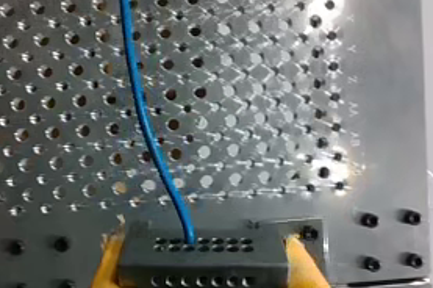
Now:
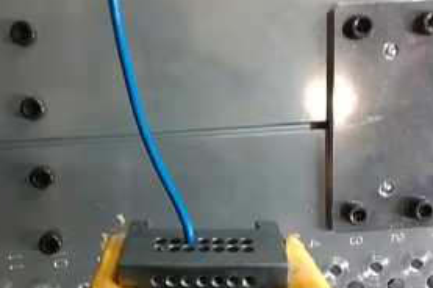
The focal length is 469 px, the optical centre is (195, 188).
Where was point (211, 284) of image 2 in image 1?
moved
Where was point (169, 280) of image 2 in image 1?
moved
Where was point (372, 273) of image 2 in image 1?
out of view
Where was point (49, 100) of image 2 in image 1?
[75, 281]
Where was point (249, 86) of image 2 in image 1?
hidden
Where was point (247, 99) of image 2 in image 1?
hidden
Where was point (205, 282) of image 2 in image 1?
moved
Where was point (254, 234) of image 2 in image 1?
on the gripper
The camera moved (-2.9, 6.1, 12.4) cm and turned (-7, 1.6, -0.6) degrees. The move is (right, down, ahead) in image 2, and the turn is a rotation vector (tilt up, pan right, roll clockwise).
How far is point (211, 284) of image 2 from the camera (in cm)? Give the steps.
Same point in image 1: it moved, so can't triangulate
Depth ≈ 10.9 cm
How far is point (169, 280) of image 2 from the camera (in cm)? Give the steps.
Same point in image 1: it moved, so can't triangulate
Depth ≈ 11.0 cm
